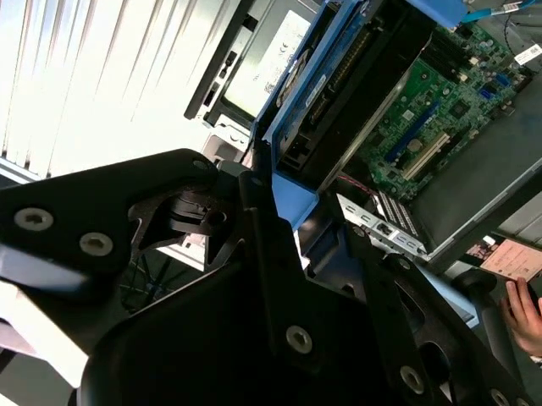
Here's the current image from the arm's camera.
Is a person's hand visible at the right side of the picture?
Yes, it is.

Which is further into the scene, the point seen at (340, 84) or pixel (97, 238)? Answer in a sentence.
Comparing the point seen at (340, 84) with pixel (97, 238), the object at greater depth is the point seen at (340, 84).

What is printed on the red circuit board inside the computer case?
The circuit board is green, not red.

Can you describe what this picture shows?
A black gripper is in front of an open computer case with blue plastic parts and a green circuit board, and a person's hand is visible at the right.

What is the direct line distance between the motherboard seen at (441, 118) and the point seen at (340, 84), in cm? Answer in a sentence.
In the real scene, the motherboard seen at (441, 118) and the point seen at (340, 84) are separated by 41 cm, point to point.

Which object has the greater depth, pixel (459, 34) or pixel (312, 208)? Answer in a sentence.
Of pixel (459, 34) and pixel (312, 208), the camera is farther from pixel (459, 34).

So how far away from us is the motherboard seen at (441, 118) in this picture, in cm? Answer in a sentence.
The camera is separated from the motherboard seen at (441, 118) by 47 cm.

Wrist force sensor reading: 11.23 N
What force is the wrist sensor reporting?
The wrist sensor is reporting a force of 11.23 N.

